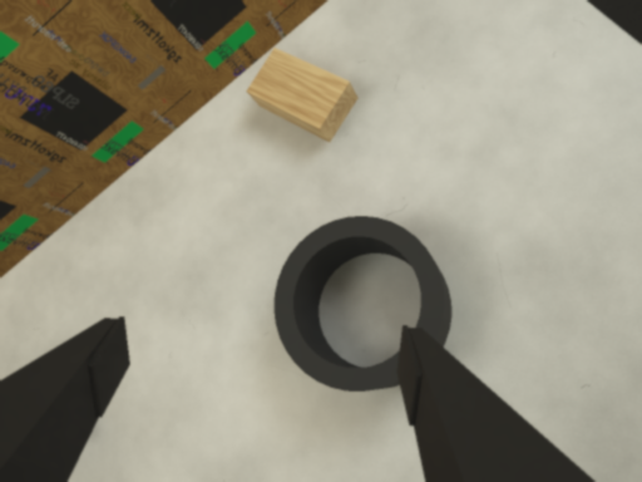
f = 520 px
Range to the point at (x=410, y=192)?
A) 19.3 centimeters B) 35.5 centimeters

B) 35.5 centimeters

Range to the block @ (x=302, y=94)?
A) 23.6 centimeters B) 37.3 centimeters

B) 37.3 centimeters

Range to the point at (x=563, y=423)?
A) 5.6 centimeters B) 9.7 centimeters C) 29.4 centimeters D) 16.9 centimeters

C) 29.4 centimeters

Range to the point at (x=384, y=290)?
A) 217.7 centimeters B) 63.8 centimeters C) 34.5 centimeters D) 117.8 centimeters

C) 34.5 centimeters

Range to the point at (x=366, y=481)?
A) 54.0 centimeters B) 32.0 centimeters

B) 32.0 centimeters

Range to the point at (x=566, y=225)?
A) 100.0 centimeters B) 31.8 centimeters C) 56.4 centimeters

B) 31.8 centimeters

